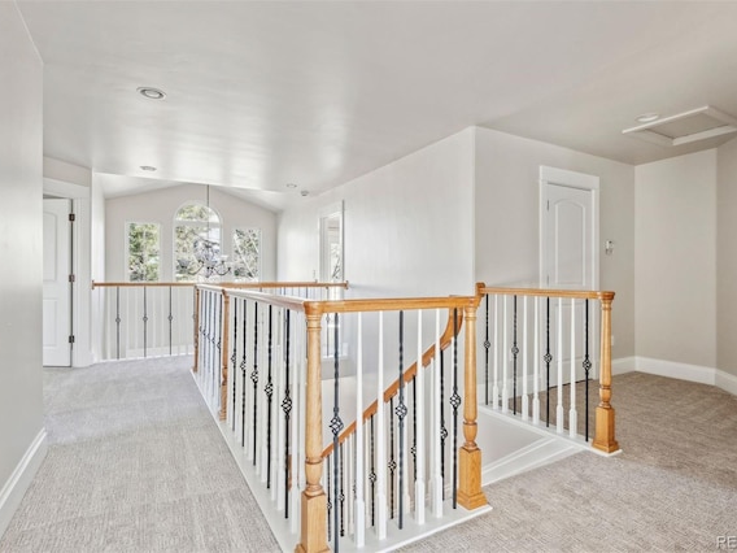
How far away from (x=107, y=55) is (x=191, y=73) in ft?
1.43

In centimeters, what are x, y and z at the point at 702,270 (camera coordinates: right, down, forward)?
(338, -6, 418)

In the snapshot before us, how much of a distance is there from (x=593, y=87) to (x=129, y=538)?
358 centimetres

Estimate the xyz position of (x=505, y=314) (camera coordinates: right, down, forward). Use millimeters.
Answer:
(1203, 335, 3692)

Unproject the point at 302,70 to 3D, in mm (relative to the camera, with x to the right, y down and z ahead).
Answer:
(-397, -1259, 2630)

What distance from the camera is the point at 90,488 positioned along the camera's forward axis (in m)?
2.23

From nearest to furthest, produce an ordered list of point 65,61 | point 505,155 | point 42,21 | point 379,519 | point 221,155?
point 379,519 < point 42,21 < point 65,61 < point 505,155 < point 221,155

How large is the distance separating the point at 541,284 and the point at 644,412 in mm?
1323

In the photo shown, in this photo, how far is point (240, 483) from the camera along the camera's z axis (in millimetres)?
2268

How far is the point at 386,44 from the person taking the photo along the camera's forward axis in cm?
232

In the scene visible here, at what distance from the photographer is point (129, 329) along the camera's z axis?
26.0 feet

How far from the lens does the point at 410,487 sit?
4198 mm

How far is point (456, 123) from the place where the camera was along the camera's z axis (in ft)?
11.5

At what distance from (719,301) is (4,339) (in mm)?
5443

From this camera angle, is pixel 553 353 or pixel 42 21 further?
pixel 553 353

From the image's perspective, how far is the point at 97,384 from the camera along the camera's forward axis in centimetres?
432

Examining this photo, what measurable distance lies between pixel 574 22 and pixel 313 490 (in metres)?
2.45

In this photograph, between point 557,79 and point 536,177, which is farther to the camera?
point 536,177

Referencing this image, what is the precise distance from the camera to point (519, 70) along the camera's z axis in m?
2.58

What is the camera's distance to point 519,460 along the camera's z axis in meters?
2.76

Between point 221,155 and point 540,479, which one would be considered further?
point 221,155

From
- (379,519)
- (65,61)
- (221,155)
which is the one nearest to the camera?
(379,519)

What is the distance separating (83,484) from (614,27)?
3578 millimetres
